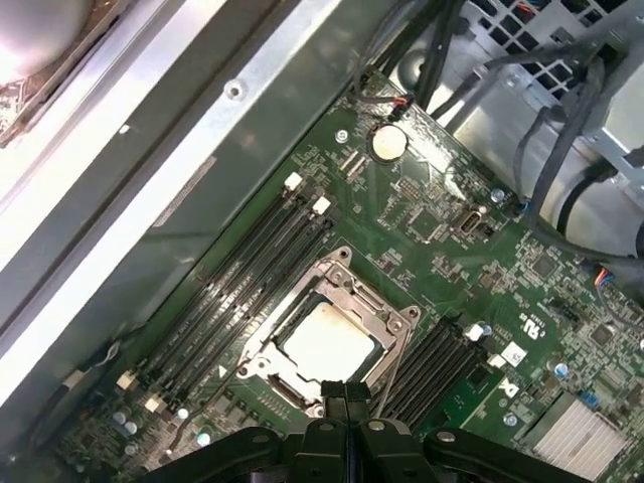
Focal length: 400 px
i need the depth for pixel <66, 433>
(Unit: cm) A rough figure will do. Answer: 24 cm
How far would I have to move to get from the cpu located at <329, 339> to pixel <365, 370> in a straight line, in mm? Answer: 31 mm
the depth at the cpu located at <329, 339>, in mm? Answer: 237 mm
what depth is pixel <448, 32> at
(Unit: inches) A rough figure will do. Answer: 10 in
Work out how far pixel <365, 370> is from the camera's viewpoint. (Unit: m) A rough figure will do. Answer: 0.24 m
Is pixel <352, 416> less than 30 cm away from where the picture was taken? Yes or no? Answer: Yes
